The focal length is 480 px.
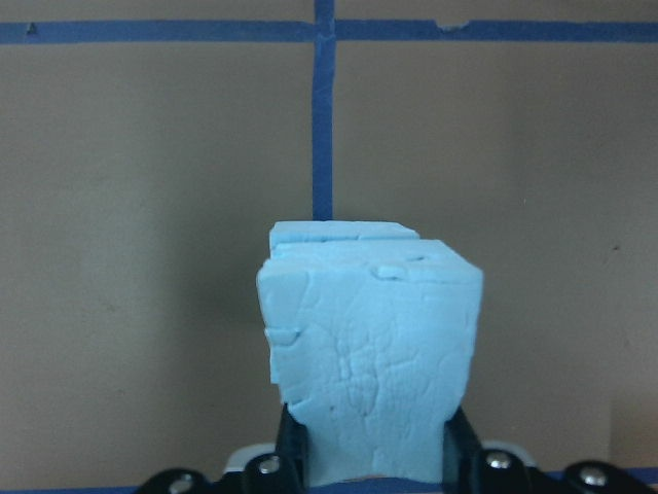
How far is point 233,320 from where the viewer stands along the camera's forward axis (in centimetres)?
24.7

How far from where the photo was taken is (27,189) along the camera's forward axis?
9.22 inches

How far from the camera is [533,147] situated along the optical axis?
240mm

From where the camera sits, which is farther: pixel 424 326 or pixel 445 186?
pixel 445 186

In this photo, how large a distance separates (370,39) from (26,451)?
0.910ft

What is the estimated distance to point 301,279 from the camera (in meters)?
0.134

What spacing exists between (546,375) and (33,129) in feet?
0.952

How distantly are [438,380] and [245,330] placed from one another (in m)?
0.133

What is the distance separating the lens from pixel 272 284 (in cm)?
13.4

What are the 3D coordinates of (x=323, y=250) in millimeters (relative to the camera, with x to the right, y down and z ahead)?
(-3, 1, 161)

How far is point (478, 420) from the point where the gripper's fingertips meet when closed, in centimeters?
12.5

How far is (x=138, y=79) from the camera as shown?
229 mm

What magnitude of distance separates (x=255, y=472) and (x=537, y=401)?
0.198 m

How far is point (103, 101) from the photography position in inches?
9.05

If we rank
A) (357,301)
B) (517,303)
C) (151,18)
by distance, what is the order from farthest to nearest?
(517,303)
(151,18)
(357,301)

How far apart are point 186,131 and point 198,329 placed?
10.0 cm

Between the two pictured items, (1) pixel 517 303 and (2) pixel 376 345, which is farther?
(1) pixel 517 303

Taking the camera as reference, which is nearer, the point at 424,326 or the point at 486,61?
the point at 424,326

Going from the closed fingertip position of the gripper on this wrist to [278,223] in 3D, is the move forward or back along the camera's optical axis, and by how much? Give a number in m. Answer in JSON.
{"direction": "forward", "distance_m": 0.076}

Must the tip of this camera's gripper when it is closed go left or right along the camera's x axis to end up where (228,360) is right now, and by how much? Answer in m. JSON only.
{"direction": "left", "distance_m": 0.066}

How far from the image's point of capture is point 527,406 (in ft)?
0.848

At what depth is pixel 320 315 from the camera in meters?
0.136

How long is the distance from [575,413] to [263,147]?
21.9 centimetres

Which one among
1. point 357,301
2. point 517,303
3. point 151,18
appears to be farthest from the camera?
point 517,303

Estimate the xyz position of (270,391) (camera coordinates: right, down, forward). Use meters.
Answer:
(-0.032, 0.075, 0.252)

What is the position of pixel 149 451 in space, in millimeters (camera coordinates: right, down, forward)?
(-97, 108, 254)

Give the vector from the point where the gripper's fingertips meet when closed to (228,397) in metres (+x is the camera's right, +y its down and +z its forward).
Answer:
(-0.067, 0.021, 0.092)
